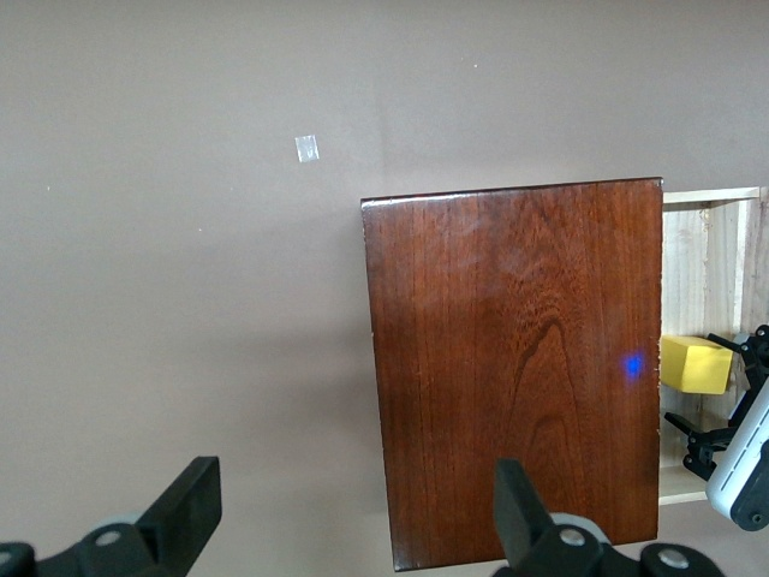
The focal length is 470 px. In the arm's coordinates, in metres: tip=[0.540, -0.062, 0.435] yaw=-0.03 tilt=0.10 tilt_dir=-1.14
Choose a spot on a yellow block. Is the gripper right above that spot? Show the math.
Yellow block: pixel (695, 363)
Where the gripper would land: (364, 281)
Error right in the picture ≈ 0.326 m
Error up in the picture ≈ -0.067 m
Picture right, in the arm's axes = (cos(yaw), sin(yaw)) = (cos(-0.03), sin(-0.03)) = (1.000, -0.030)
Picture up, in the arm's axes = (-sin(yaw), cos(yaw)) = (0.030, 1.000)
Move = error right × picture right + error up × picture up = 0.326 × (1.000, -0.030) + (-0.067) × (0.030, 1.000) = (0.324, -0.077) m
Goal = tip + move = (0.540, -0.062) + (0.324, -0.077) = (0.864, -0.139) m
Distance to move = √(0.324² + (-0.077)²) = 0.333 m
Lined up (within 0.02 m)? 0.333 ≥ 0.02, so no
